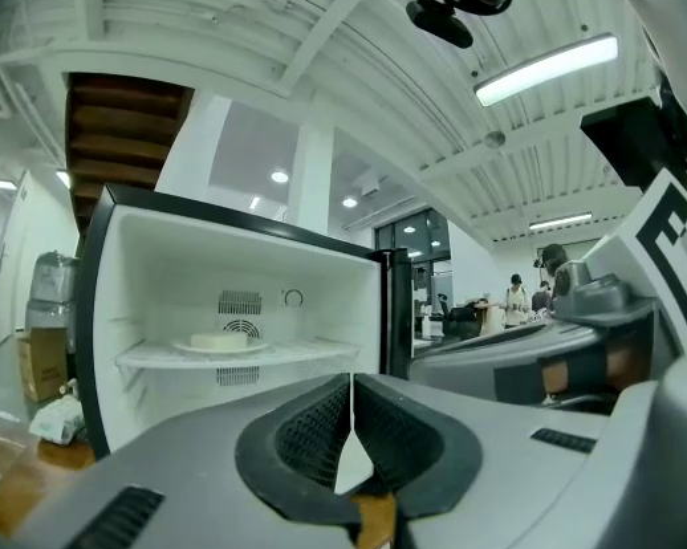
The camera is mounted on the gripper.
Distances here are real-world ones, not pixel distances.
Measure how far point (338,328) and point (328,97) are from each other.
2.70 m
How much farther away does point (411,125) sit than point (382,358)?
1.90 m
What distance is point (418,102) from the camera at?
1.94 m
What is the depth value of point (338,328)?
0.49 m
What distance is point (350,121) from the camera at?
2.17 m
